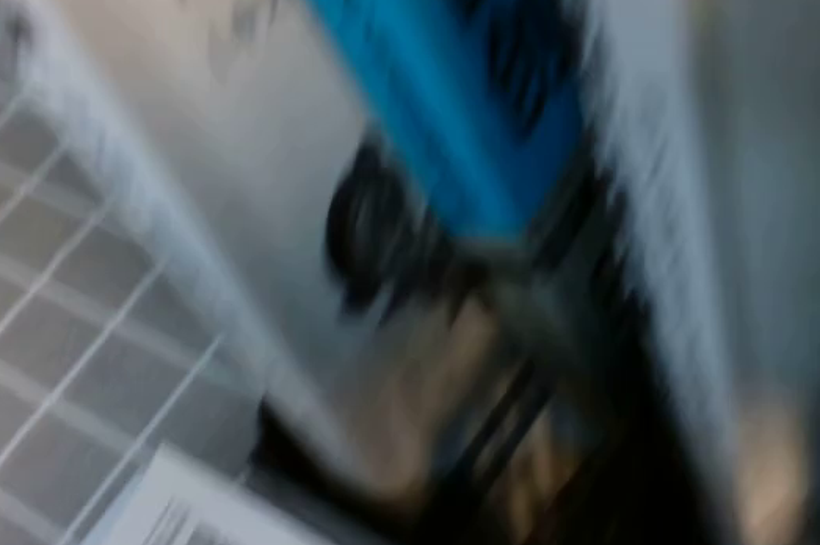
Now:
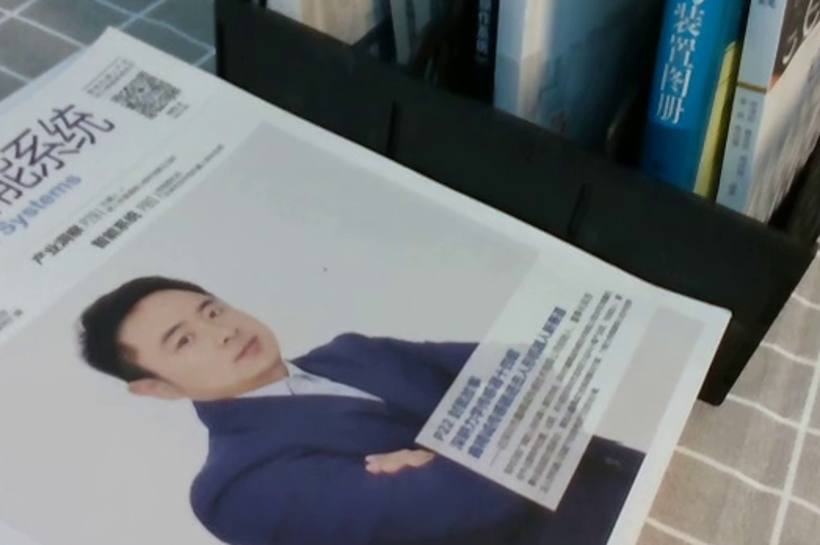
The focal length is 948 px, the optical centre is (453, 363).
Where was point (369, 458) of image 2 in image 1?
out of view
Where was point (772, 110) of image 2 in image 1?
out of view
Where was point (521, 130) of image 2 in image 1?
out of view
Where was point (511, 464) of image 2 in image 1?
out of view
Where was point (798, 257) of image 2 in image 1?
out of view
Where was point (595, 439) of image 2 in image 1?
out of view
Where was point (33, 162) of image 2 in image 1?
out of view
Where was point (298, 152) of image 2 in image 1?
out of view
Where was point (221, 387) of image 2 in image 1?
out of view
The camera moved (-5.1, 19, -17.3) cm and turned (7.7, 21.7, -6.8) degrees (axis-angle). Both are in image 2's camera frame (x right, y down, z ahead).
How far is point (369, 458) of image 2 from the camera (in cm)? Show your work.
Same point in image 1: out of view, so can't triangulate
Estimated depth ≈ 30.1 cm
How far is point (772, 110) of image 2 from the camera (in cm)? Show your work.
Same point in image 1: out of view, so can't triangulate
Estimated depth ≈ 37.6 cm
